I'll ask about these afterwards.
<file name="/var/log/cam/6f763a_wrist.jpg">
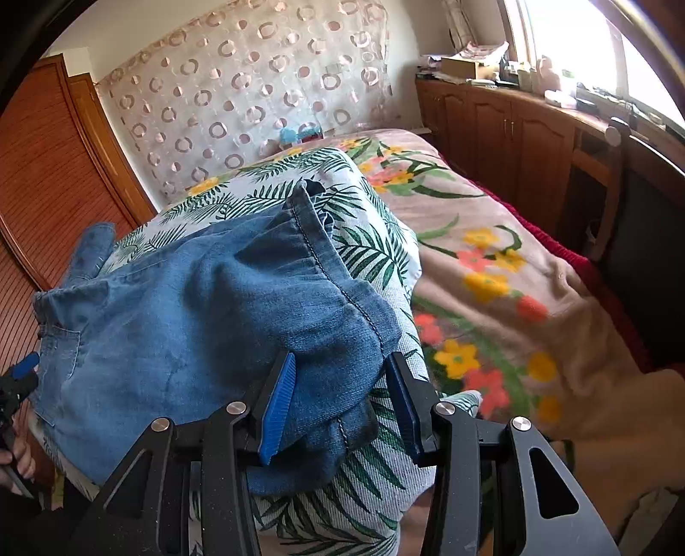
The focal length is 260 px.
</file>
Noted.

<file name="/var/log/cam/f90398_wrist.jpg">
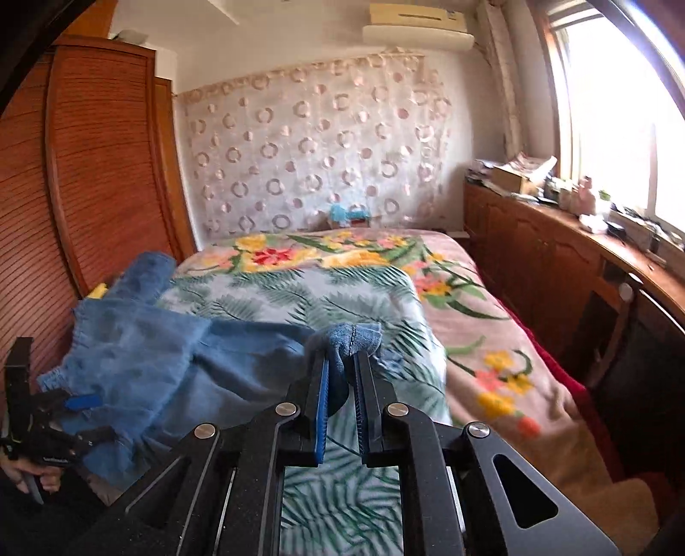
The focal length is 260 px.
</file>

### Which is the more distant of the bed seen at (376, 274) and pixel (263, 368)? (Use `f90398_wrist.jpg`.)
The bed seen at (376, 274) is further.

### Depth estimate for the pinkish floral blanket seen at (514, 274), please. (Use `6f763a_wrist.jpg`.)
Close to 15.9 inches.

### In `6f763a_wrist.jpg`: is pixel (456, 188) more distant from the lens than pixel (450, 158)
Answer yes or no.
no

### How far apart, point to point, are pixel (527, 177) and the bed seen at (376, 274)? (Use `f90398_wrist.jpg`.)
Looks like 55.4 inches.

